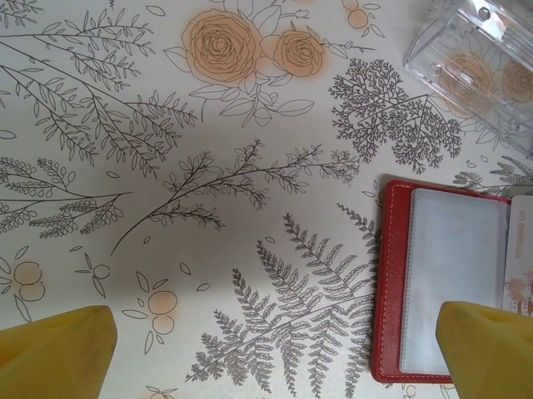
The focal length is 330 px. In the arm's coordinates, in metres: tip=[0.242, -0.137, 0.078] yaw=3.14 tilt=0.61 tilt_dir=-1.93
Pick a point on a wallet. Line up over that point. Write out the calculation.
Wallet: pixel (445, 234)
Where the gripper would land: (242, 286)
Error right in the image ≈ 0.115 m
Error up in the image ≈ 0.023 m
Image right, in the arm's axes = (cos(yaw), sin(yaw)) = (cos(3.14), sin(3.14)) = (-1.000, 0.002)
Image up, in the arm's axes = (-sin(yaw), cos(yaw)) = (-0.002, -1.000)
Move = error right × image right + error up × image up = 0.115 × (-1.000, 0.002) + 0.023 × (-0.002, -1.000) = (-0.115, -0.023) m
Target = tip + move = (0.242, -0.137) + (-0.115, -0.023) = (0.127, -0.160) m
Length of the move = √((-0.115)² + (-0.023)²) = 0.117 m
Lined up already (within 0.02 m)? 0.117 ≥ 0.02, so no
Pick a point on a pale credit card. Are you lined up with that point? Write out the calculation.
Pale credit card: pixel (519, 265)
Where the gripper would land: (242, 286)
Error right in the image ≈ 0.161 m
Error up in the image ≈ 0.005 m
Image right, in the arm's axes = (cos(yaw), sin(yaw)) = (cos(3.14), sin(3.14)) = (-1.000, 0.002)
Image up, in the arm's axes = (-sin(yaw), cos(yaw)) = (-0.002, -1.000)
Move = error right × image right + error up × image up = 0.161 × (-1.000, 0.002) + 0.005 × (-0.002, -1.000) = (-0.161, -0.005) m
Target = tip + move = (0.242, -0.137) + (-0.161, -0.005) = (0.081, -0.142) m
Length of the move = √((-0.161)² + (-0.005)²) = 0.161 m
Lined up (within 0.02 m)? 0.161 ≥ 0.02, so no
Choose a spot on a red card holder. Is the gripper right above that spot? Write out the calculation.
Red card holder: pixel (398, 190)
Where the gripper would land: (242, 286)
Error right in the image ≈ 0.084 m
Error up in the image ≈ 0.048 m
Image right, in the arm's axes = (cos(yaw), sin(yaw)) = (cos(3.14), sin(3.14)) = (-1.000, 0.002)
Image up, in the arm's axes = (-sin(yaw), cos(yaw)) = (-0.002, -1.000)
Move = error right × image right + error up × image up = 0.084 × (-1.000, 0.002) + 0.048 × (-0.002, -1.000) = (-0.084, -0.048) m
Target = tip + move = (0.242, -0.137) + (-0.084, -0.048) = (0.158, -0.185) m
Length of the move = √((-0.084)² + (-0.048)²) = 0.097 m
Lined up (within 0.02 m)? 0.097 ≥ 0.02, so no
